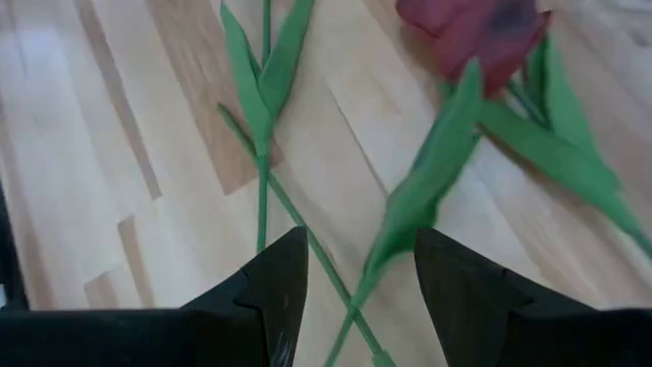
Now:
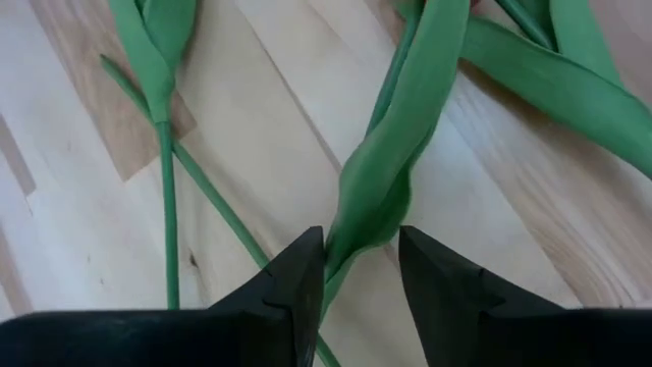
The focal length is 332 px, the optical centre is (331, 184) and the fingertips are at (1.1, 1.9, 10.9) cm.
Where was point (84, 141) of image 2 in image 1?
[198, 164]
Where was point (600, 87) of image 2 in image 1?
[582, 158]
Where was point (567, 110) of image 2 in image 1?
[559, 171]
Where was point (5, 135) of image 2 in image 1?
[142, 154]
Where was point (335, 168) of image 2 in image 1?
[384, 194]
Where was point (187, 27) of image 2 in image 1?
[284, 92]
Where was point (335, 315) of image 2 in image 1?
[378, 305]
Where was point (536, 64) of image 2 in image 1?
[537, 136]
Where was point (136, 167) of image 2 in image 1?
[235, 186]
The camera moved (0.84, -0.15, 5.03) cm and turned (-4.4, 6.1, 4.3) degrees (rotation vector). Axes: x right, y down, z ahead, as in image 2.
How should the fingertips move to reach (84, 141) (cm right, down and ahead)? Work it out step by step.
Same point in image 1: (198, 164)
Lens distortion: small
Corrected for the turn = (198, 164) rotated by (4.4, -6.1, -4.3) degrees = (152, 149)
Disparity in x = 152 − 84 = 68 px
Pixels from centre = 152 − 331 = -179 px
Depth = (focal length × move right − pixels from centre × move ahead) / disparity = (332 × 0.84 − (-179) × 5.03) / 68 = (278.88 − (-900.37)) / 68 = 1179.25 / 68 = 17.3 cm
Right of the camera ≈ -13.0 cm
Down from the camera ≈ -2.3 cm
Offset = (right, down, depth) − fingertips = (-13.0, -2.3, 17.3) − (1.1, 1.9, 10.9) = (-14.1, -4.2, 6.4) cm
Between the fingers? no
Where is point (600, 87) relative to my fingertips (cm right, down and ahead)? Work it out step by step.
Same point in image 1: (582, 158)
Lens distortion: small
Corrected for the turn = (582, 158) rotated by (4.4, -6.1, -4.3) degrees = (529, 118)
Disparity in x = 529 − 600 = -71 px
Pixels from centre = 529 − 331 = 198 px
Depth = (focal length × move right − pixels from centre × move ahead) / disparity = (332 × 0.84 − 198 × 5.03) / (-71) = (278.88 − 995.94) / (-71) = -717.06 / (-71) = 10.1 cm
Right of the camera = (x − centre x) × depth / focal length = (600 − 331) × 10.1 / 332 = 8.2 cm
Down from the camera = (y − centre y) × depth / focal length = (87 − 184) × 10.1 / 332 = -3.0 cm
Offset = (right, down, depth) − fingertips = (8.2, -3.0, 10.1) − (1.1, 1.9, 10.9) = (7.1, -4.9, -0.8) cm
Between the fingers? no
